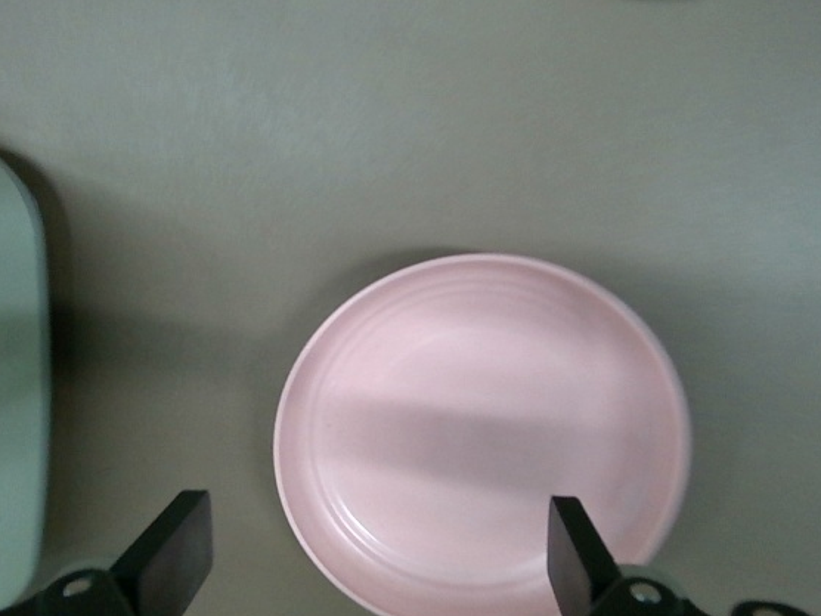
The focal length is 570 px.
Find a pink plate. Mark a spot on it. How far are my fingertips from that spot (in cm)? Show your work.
Where the fingertips would meet: at (380, 527), depth ≈ 16.4 cm
Pink plate: at (482, 442), depth ≈ 29.7 cm
Ahead = object depth − fingertip depth = 29.7 − 16.4 = 13.3 cm
Right of the fingertips ≈ 4.4 cm
Down from the fingertips ≈ 0.6 cm
Distance = √(ahead² + right² + down²) = √(13.3² + 4.4² + 0.6²) = 14.0 cm
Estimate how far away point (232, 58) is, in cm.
26.4
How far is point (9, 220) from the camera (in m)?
0.244
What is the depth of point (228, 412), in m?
0.298
